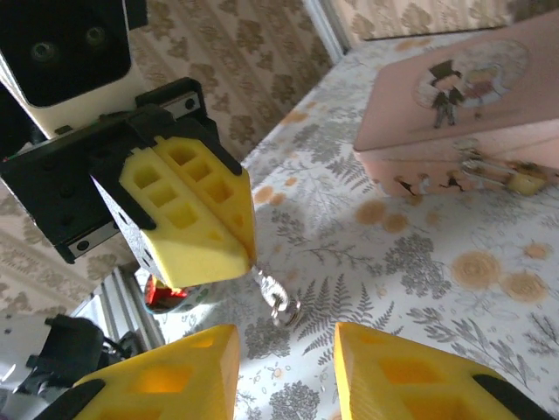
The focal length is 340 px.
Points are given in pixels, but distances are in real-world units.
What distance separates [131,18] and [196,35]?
61.3cm

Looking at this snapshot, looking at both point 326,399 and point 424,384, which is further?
point 326,399

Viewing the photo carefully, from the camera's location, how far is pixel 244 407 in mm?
365

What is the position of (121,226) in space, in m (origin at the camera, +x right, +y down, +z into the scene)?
(-0.068, 0.007, 0.145)

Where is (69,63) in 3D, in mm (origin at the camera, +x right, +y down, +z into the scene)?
(-77, -53, 122)

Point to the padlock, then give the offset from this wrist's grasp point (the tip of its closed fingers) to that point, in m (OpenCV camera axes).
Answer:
(516, 180), offset (0.232, -0.064, 0.241)

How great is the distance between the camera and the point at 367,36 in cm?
77.3

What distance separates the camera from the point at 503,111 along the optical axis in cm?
31.8

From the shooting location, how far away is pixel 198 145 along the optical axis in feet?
0.489

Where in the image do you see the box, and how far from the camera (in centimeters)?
(454, 96), 36.7 centimeters

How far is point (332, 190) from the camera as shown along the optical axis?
51.0cm

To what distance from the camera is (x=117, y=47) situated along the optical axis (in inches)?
5.18

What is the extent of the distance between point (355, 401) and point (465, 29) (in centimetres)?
70.5

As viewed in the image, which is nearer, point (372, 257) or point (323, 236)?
point (372, 257)

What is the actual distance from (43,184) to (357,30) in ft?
2.648

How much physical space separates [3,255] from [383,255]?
655 millimetres

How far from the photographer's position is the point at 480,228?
0.350m

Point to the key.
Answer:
[272,293]

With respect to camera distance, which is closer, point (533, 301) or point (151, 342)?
point (533, 301)

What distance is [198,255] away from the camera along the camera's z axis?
128mm
